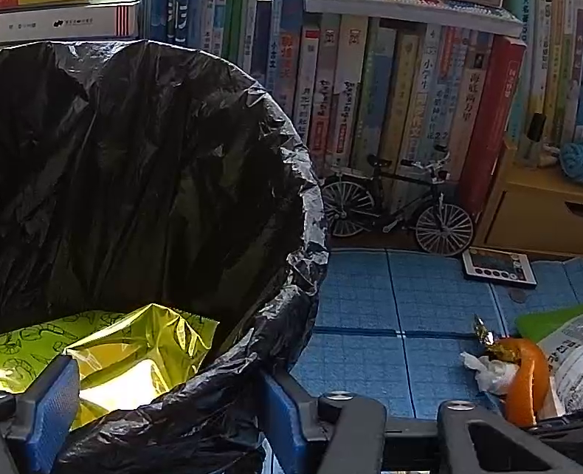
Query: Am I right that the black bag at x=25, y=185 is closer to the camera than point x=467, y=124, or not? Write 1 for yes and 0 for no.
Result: 1
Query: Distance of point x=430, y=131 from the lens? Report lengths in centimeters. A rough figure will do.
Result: Looks like 53 centimeters.
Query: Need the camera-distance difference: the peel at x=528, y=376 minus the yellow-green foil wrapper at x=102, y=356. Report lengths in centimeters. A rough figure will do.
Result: 15 centimeters behind.
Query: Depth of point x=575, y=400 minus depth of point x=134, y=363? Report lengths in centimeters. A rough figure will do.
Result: About 14 centimeters.
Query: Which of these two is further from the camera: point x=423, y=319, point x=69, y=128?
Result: That would be point x=423, y=319.
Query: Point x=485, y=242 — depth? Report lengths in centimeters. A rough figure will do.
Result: About 57 centimeters from the camera.
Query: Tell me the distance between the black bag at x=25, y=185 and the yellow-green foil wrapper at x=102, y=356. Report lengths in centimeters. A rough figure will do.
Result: Estimated: 13 centimeters.
